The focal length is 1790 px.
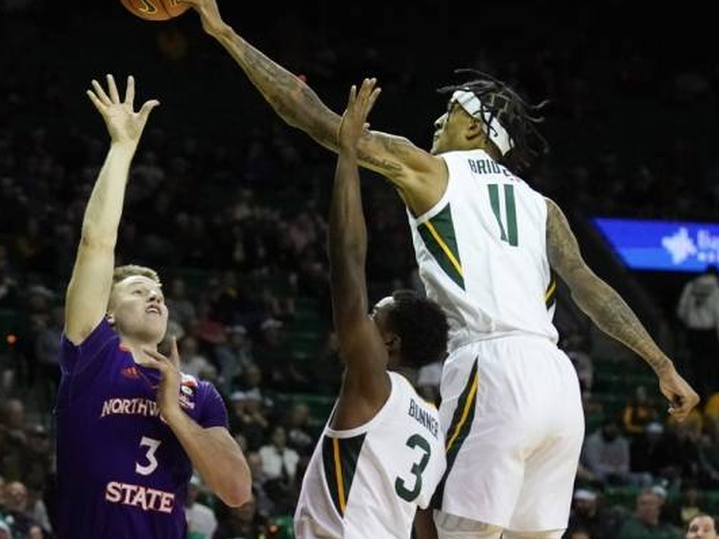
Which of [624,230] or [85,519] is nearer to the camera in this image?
[85,519]

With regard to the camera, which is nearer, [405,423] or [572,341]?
[405,423]

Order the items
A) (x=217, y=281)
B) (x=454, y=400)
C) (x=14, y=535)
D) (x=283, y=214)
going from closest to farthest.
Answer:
(x=454, y=400) < (x=14, y=535) < (x=217, y=281) < (x=283, y=214)

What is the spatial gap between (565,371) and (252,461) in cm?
916

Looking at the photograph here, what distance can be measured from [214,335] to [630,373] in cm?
546

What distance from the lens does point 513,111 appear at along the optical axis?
7.17 metres

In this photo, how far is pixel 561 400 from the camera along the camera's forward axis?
21.7ft

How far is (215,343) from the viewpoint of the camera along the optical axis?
18.5m

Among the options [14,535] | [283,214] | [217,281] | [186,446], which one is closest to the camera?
[186,446]

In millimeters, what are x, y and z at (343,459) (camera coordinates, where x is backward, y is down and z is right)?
(-6065, 645, -55)

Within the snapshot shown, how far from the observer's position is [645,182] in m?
27.3

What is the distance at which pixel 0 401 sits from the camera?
1673 centimetres

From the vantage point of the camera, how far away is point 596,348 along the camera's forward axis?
22683 mm

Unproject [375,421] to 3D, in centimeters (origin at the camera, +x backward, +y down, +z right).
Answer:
(-604, 51, 5)

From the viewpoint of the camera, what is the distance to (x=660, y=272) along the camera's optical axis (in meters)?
26.5

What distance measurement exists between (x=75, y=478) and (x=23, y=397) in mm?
12198

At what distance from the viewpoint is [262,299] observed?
66.3 ft

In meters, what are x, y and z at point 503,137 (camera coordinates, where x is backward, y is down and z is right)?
(-7.15, -0.53, 0.57)

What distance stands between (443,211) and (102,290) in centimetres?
151

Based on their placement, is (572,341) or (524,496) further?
(572,341)

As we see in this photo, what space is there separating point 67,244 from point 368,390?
48.1 feet

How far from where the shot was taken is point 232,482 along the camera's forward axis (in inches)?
224

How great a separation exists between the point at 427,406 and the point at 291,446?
34.2ft
